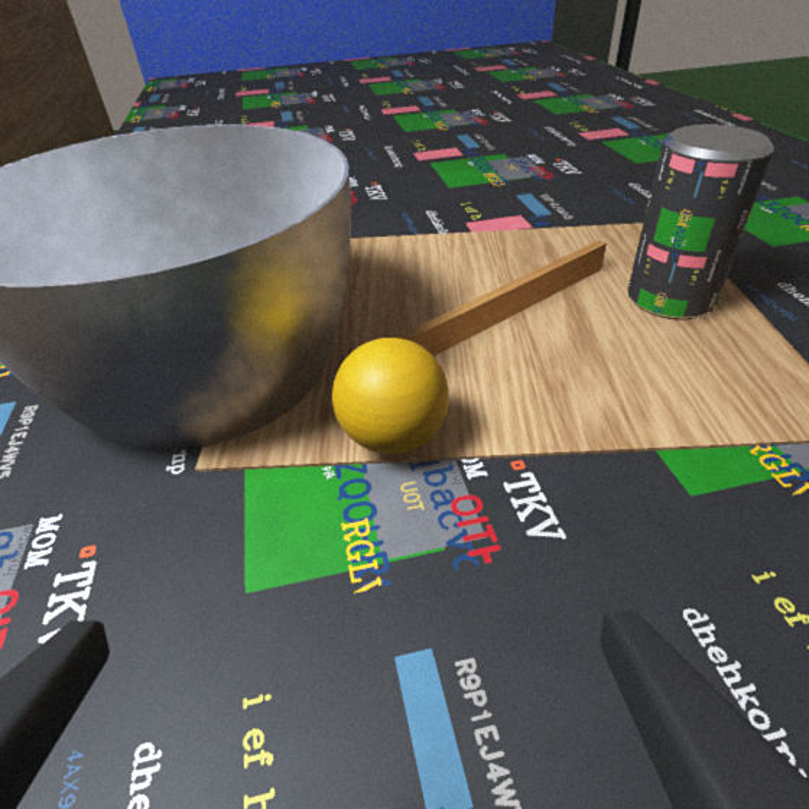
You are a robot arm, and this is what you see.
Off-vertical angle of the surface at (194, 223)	13 degrees
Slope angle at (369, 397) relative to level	53 degrees
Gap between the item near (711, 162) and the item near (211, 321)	211 mm
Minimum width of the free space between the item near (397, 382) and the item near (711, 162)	196 mm
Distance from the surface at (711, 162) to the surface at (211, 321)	315 mm
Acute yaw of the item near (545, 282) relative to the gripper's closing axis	37 degrees
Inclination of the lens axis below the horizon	41 degrees
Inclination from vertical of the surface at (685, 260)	0 degrees
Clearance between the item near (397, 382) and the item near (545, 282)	19 mm
